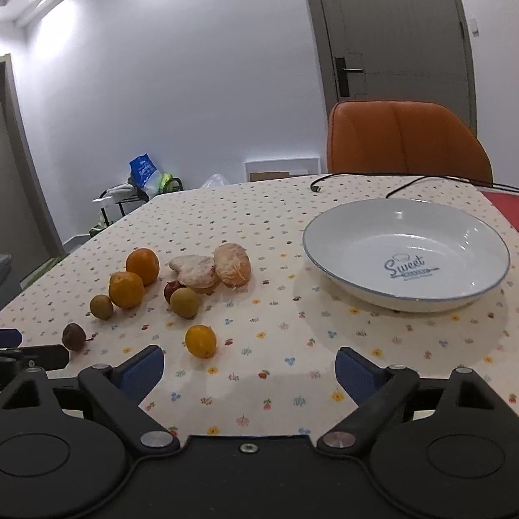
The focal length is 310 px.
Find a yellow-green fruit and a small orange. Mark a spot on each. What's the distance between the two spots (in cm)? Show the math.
Yellow-green fruit: pixel (185, 302), depth ≈ 27.9 cm
Small orange: pixel (141, 262), depth ≈ 33.6 cm
Difference in the image plane ≈ 7.4 cm
Depth difference = 33.6 − 27.9 = 5.7 cm
Distance = √(difference in the image plane² + depth difference²) = √(7.4² + 5.7²) = 9.3 cm
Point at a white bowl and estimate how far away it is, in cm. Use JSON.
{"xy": [401, 254], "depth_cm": 30.7}
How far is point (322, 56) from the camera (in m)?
1.374
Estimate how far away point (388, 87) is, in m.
1.358
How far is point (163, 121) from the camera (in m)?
1.855
